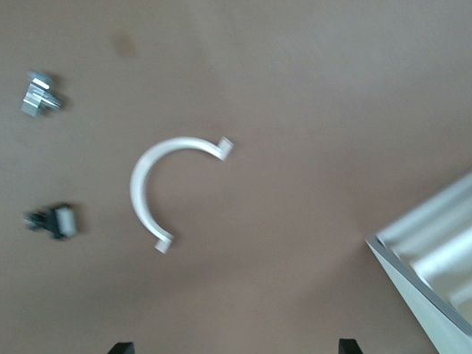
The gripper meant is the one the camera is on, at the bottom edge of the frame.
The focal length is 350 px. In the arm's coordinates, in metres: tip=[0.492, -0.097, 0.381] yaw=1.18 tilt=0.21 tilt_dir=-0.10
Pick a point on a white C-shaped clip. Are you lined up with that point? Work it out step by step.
White C-shaped clip: pixel (157, 151)
Going straight down, the gripper lands at: (238, 187)
Offset right in the image ≈ -0.115 m
Offset up in the image ≈ 0.059 m
Image right, in the arm's axes = (cos(yaw), sin(yaw)) = (cos(1.18), sin(1.18)) = (0.381, 0.925)
Image up, in the arm's axes = (-sin(yaw), cos(yaw)) = (-0.925, 0.381)
Move = offset right × image right + offset up × image up = -0.115 × (0.381, 0.925) + 0.059 × (-0.925, 0.381) = (-0.098, -0.084) m
Goal = tip + move = (0.492, -0.097) + (-0.098, -0.084) = (0.394, -0.181) m
Distance to move = √((-0.098)² + (-0.084)²) = 0.129 m
Lined up (within 0.02 m)? 0.129 ≥ 0.02, so no
